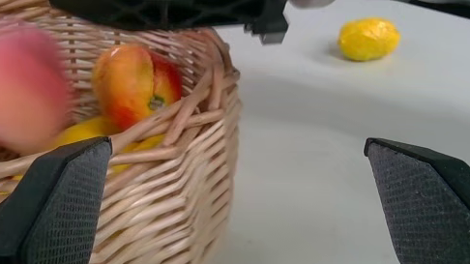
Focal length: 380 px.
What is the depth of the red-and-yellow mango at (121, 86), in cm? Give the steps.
Actual size ≈ 4.9 cm
Endpoints: (96, 100), (167, 61)
Size in pixels = √((167 - 96)² + (100 - 61)²) = 81 px
Depth = focal length × actual size / size in pixels = 380 × 4.9 / 81 = 23.0 cm
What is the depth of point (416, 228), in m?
0.081
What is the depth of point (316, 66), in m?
0.423
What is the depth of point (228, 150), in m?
0.179
